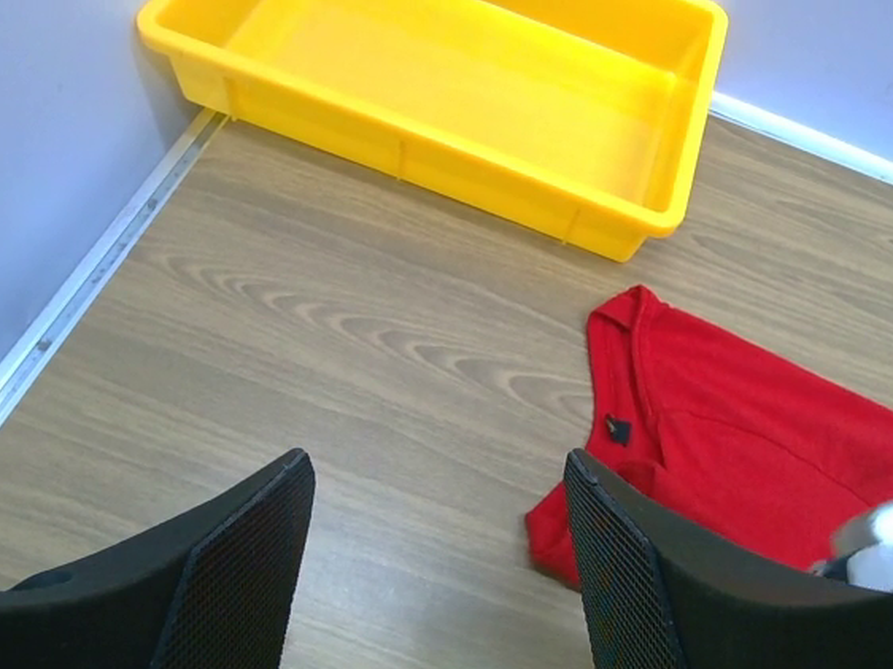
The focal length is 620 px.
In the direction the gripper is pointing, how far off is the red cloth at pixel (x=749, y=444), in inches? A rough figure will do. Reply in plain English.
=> The red cloth at pixel (x=749, y=444) lies ahead of the gripper tips, along the gripper axis, by 6 in.
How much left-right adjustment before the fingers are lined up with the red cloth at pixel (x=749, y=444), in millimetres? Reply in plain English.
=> The sideways correction needed to align the end effector with the red cloth at pixel (x=749, y=444) is 189 mm to the right.
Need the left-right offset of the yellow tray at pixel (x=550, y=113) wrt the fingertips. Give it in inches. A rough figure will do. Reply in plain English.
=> Taken left-right from the claw, the yellow tray at pixel (x=550, y=113) is located 3 in to the right.
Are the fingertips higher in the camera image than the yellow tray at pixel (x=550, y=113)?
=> No.
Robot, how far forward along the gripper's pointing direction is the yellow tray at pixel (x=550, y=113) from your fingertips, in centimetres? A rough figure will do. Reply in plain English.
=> Ignoring sideways offset, the yellow tray at pixel (x=550, y=113) is ahead of the fingertips along the gripper's pointing direction by 41 cm.
